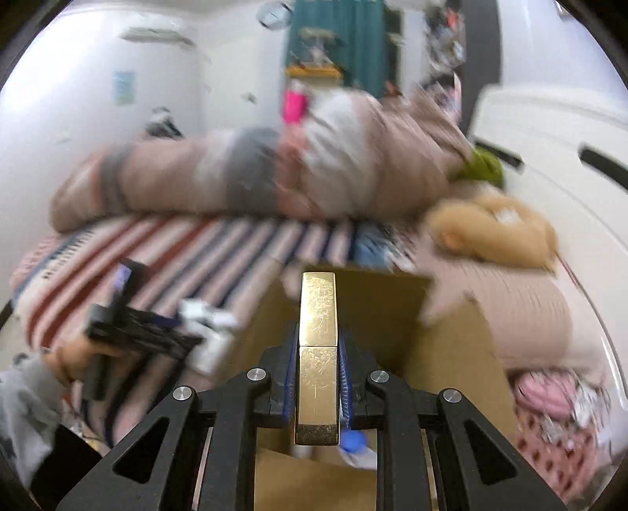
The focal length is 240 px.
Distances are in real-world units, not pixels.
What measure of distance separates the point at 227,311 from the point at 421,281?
1.066 ft

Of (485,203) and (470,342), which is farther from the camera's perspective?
(485,203)

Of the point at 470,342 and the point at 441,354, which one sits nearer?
the point at 470,342

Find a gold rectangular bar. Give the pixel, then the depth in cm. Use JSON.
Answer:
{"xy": [317, 346], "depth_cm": 10.8}

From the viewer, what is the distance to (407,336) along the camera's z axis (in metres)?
0.243

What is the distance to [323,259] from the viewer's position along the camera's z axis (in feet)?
1.740

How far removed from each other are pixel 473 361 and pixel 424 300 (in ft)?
0.249

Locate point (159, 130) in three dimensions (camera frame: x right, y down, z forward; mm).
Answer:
(-1573, -1393, 1788)

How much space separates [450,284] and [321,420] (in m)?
0.357

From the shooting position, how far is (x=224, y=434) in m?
0.049

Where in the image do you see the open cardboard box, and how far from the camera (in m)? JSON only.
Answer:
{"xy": [376, 310], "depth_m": 0.229}

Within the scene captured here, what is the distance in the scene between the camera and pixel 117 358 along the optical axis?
0.233m

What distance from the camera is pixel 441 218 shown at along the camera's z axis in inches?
16.63

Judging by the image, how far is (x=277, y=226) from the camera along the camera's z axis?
0.652 meters

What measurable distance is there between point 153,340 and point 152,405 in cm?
10.9

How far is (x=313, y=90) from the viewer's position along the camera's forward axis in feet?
7.471

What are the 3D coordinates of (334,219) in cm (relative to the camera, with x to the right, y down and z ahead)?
(5.9, -13.4, 66.2)

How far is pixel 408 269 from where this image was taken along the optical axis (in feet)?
1.637

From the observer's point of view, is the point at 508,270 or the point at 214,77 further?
the point at 214,77
